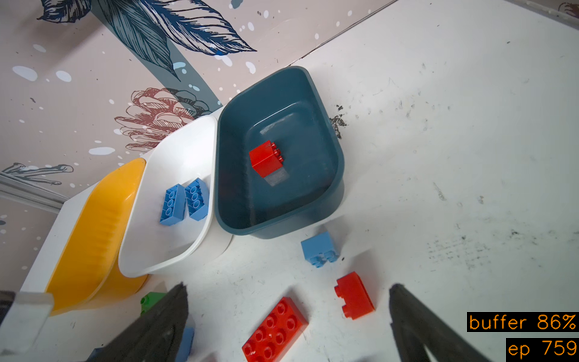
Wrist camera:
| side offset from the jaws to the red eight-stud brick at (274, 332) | 1.2 cm to the left. |
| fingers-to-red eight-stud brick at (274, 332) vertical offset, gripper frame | 13.3 cm down. |
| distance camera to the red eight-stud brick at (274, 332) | 20.2 cm. |
